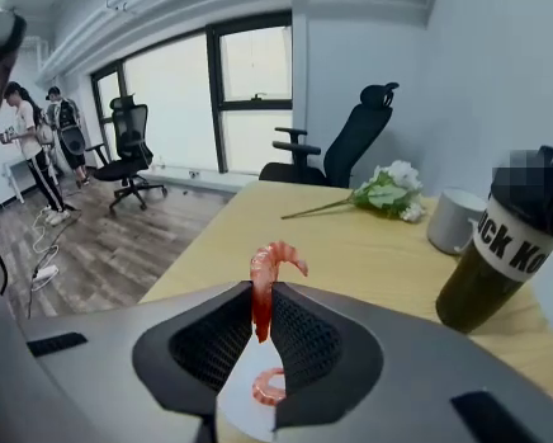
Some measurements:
**Question:** Is it the surface at <434, 155> or the surface at <107, 154> that's closer to the camera?
**Answer:** surface at <434, 155>

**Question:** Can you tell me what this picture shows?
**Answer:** A gripper holds a pink shrimp above a light wooden table with another shrimp, a white flower, a mug and a dark bottle on it, in a room with black office chairs and two people in the background.

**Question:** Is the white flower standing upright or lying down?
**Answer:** Lying down

**Question:** Which object has the greater depth, the surface at <121, 165> or the shrimp at <265, 277>?
**Answer:** surface at <121, 165>

**Question:** depth of the surface at <260, 325>
Use metres.
**Answer:** 0.11

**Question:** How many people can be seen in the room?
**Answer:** Two people

